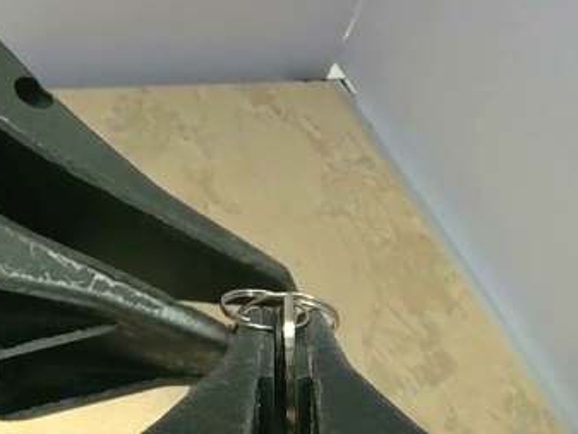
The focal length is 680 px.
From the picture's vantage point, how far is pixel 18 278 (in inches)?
5.41

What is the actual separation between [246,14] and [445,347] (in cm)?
46.9

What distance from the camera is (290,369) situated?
0.349ft

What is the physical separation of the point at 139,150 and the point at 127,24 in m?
0.162

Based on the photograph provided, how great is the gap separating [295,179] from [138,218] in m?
0.620

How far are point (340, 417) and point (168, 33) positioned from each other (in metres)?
0.789

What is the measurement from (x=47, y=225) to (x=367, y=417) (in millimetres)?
114

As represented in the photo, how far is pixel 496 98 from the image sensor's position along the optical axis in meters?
0.739

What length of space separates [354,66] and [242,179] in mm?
288

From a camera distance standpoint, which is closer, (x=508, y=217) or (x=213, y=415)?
(x=213, y=415)

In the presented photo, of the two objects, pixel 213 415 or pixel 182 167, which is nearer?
pixel 213 415

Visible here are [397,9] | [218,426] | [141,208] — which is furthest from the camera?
[397,9]

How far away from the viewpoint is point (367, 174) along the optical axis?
32.48 inches

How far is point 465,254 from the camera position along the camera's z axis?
2.568 feet

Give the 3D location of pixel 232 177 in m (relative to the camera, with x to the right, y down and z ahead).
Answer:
(-0.062, -0.043, 0.748)

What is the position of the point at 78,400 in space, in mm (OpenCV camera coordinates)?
(-55, 48, 172)

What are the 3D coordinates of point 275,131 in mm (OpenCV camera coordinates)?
(-17, -103, 823)

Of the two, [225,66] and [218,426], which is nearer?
[218,426]

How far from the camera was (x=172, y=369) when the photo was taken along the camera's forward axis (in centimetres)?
16.2

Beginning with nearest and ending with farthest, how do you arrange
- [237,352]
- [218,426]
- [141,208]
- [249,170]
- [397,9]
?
[218,426], [237,352], [141,208], [249,170], [397,9]

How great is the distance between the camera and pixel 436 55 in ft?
2.652

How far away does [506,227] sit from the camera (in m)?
0.743

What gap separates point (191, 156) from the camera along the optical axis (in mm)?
748
